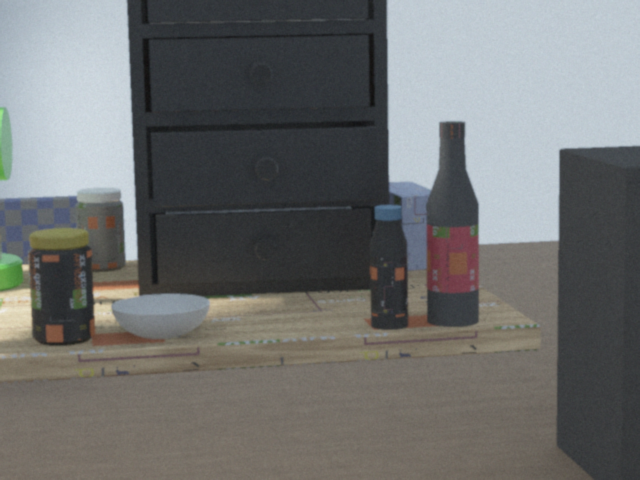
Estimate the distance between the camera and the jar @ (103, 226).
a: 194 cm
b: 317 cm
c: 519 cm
a

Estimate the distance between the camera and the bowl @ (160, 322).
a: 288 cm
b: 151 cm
b

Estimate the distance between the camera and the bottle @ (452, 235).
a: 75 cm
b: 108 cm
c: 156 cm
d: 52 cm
c

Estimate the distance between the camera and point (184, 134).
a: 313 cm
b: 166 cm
b

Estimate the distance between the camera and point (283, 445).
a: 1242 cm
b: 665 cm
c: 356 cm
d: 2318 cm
c

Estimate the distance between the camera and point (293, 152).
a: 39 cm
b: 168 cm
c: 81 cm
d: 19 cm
b

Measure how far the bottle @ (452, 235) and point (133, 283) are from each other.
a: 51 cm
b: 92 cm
a

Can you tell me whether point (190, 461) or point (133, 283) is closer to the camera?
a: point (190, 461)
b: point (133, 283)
b

